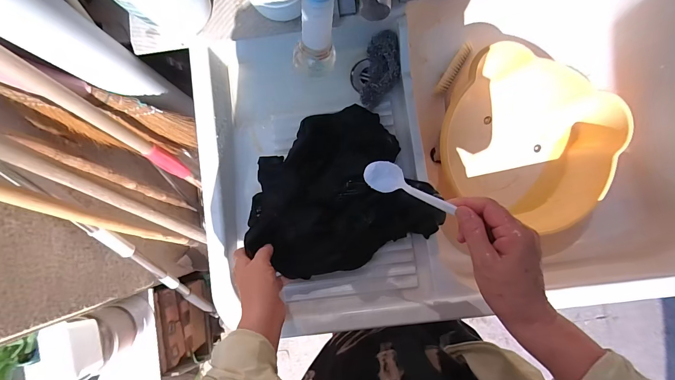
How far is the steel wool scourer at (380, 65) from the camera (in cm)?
53.2
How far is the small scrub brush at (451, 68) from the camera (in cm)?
64.4
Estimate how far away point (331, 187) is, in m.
0.473
